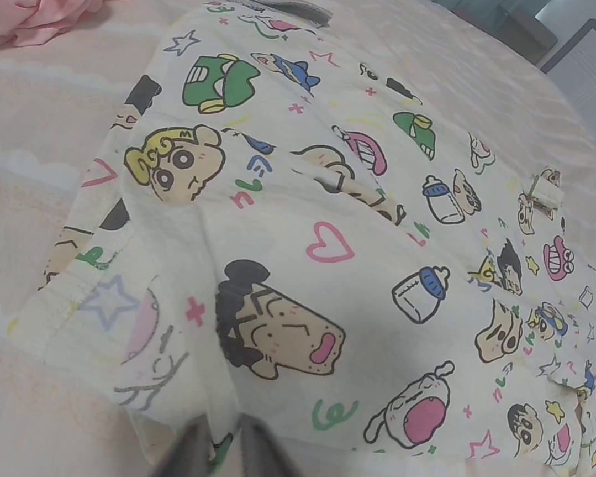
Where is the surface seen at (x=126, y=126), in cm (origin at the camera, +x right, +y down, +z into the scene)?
(-9.1, -6.5, 13.5)

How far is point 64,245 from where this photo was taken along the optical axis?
95mm

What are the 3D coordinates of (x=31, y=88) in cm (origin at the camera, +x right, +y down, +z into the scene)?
(-16.8, -11.0, 12.7)

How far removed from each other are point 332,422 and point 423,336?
0.062 meters

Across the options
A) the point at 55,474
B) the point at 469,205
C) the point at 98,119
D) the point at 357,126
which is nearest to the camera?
the point at 55,474

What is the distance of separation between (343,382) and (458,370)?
0.078 metres

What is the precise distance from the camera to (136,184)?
0.343 ft

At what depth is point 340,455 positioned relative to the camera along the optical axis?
108 millimetres

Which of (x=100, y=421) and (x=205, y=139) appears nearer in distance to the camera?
(x=100, y=421)

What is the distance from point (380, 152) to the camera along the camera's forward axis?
0.202m

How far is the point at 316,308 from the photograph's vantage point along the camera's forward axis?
0.400 ft

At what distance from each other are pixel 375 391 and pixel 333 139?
133 millimetres

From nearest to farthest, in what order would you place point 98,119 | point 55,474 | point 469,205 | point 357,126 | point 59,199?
point 55,474
point 59,199
point 98,119
point 357,126
point 469,205

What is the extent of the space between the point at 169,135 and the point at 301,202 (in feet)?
0.219

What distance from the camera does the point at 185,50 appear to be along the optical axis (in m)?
0.165

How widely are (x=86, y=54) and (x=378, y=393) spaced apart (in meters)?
0.286

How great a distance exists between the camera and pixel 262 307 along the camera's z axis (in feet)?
0.366

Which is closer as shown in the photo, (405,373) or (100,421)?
(100,421)

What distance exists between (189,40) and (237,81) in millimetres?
56

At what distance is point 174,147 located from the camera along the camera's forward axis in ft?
0.382

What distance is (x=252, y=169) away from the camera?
127 mm

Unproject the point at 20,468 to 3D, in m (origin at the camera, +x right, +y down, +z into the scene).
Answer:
(-0.102, 0.089, 0.054)

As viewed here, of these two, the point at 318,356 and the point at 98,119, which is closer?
the point at 318,356
